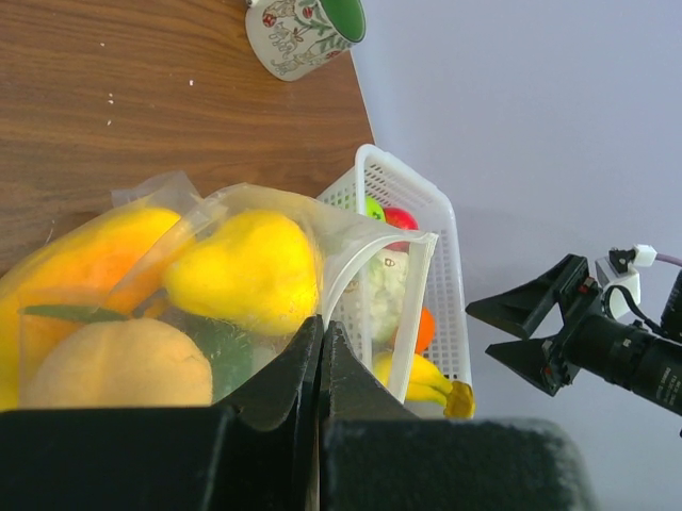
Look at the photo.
> How far is the surface at (463, 128) from where the picture was taken (inches)?
Close to 26.9 inches.
> I want to know how far the surface at (119, 126) is from the camera. Report lengths in inches.
Somewhere near 14.0 inches.
> Which one is more distant from the lens: the surface at (53, 117) or the surface at (539, 260)?
The surface at (539, 260), it's more distant.
> The surface at (410, 89) closer than 15 inches to the lens?
No.
> Range to the surface at (62, 138) (inches)?
12.4 inches from the camera.
